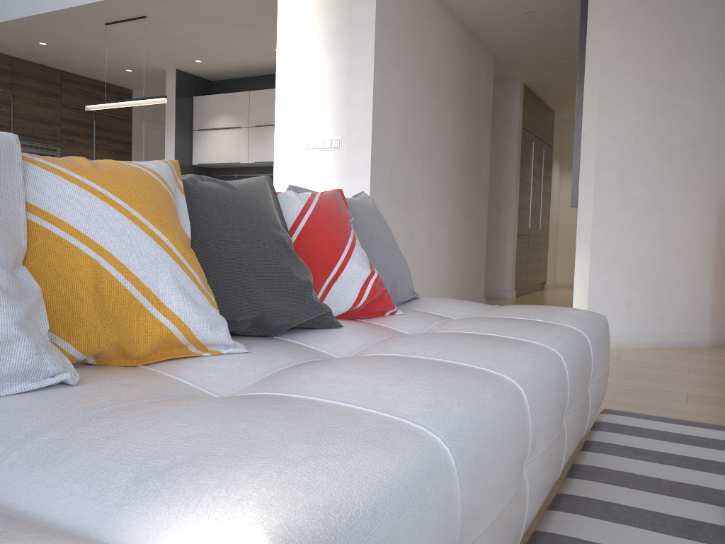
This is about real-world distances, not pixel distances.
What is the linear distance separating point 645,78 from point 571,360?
9.92ft

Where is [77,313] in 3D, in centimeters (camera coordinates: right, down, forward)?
(-47, 7, 104)

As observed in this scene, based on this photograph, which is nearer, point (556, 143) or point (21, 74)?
point (21, 74)

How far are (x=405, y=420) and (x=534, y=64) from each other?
6306mm

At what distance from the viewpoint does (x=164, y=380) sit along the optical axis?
105 centimetres

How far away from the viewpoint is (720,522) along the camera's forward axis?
1.51 m

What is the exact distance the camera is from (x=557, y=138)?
9044 mm

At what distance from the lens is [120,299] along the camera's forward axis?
109 centimetres

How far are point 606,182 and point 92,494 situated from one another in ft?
12.7

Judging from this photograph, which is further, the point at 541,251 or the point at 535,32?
the point at 541,251

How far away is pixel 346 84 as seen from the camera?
4.03 metres

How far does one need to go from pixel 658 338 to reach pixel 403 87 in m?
2.40

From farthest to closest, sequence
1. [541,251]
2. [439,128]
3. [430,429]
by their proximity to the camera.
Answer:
[541,251], [439,128], [430,429]

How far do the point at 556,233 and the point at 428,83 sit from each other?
5251 mm

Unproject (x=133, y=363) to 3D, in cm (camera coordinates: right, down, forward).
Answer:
(-41, 16, 113)

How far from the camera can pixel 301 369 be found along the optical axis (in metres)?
1.14

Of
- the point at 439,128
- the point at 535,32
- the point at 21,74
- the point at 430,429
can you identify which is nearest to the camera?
the point at 430,429

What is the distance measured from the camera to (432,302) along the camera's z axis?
2319 mm

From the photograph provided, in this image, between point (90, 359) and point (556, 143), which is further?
point (556, 143)

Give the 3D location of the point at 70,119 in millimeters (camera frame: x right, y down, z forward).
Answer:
(-3469, -1812, 7457)

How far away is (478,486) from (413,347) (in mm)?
508

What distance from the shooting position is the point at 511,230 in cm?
718

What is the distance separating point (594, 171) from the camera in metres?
3.92
